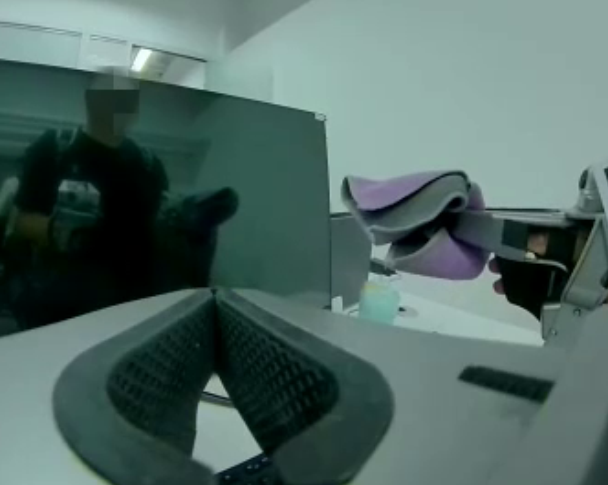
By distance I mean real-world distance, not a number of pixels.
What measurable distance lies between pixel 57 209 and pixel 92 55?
9.721 feet

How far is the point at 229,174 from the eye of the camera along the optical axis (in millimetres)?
366

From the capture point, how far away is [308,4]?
1873mm

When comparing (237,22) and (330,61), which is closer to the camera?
(330,61)

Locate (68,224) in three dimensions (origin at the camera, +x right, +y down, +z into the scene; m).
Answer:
(-0.243, -0.004, 0.228)

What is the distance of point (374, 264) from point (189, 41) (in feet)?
10.092

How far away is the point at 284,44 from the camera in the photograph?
2124 millimetres

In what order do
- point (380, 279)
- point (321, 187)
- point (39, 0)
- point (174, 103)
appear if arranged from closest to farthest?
point (174, 103)
point (321, 187)
point (380, 279)
point (39, 0)

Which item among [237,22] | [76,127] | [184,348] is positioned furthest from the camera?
[237,22]

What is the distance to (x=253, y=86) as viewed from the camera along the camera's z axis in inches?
97.43

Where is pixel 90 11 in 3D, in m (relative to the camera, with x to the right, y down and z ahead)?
(-2.036, -2.236, 1.543)

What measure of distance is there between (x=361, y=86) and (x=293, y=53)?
817mm

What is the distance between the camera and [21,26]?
1144 mm

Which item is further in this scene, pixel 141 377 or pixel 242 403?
pixel 242 403

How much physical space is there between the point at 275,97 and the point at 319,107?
548mm

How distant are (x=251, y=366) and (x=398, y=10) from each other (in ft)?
6.928

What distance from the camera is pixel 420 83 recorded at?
4.834 feet

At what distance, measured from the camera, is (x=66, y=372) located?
0.161 feet

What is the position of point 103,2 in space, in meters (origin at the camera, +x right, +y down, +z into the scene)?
(-1.931, -2.377, 1.584)

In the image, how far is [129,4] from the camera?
1.769 meters

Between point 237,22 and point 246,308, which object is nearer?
point 246,308

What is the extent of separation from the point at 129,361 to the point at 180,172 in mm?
295

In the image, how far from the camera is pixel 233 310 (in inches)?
4.09
